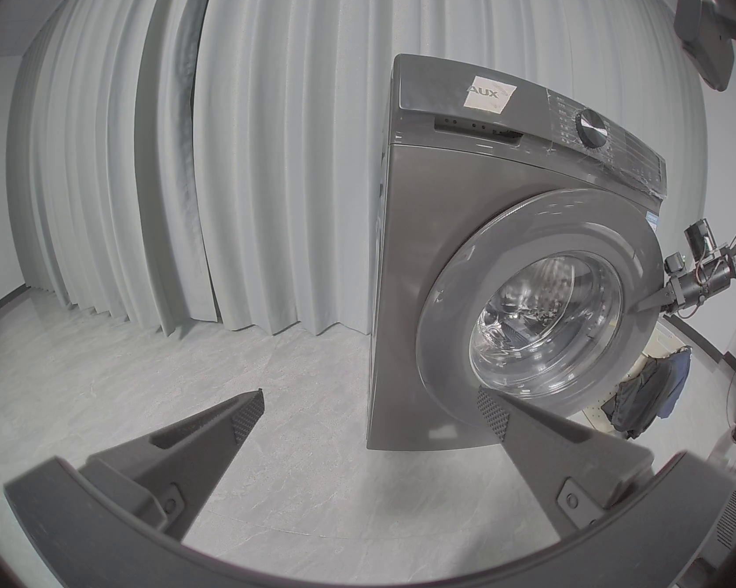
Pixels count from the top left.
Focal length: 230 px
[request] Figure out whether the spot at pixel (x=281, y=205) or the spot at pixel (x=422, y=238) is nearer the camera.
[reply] the spot at pixel (x=422, y=238)
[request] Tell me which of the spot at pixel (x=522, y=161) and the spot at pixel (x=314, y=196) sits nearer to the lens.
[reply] the spot at pixel (x=522, y=161)
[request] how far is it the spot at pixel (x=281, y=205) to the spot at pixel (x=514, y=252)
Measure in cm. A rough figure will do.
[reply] 79 centimetres
